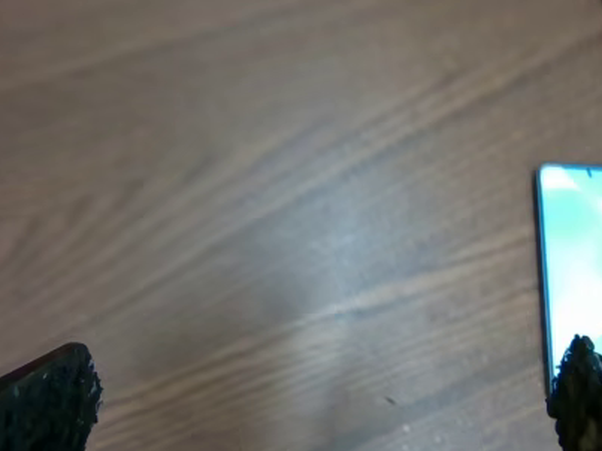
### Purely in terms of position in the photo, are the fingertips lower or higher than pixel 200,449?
In the photo, the fingertips appear higher than pixel 200,449.

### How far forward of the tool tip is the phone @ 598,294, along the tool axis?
7.2 in forward.

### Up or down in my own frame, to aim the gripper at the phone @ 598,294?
It's down in the gripper's frame.

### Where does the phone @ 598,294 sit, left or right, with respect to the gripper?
Right, that's it.

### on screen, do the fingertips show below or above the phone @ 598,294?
In the photo, the fingertips are below the phone @ 598,294.

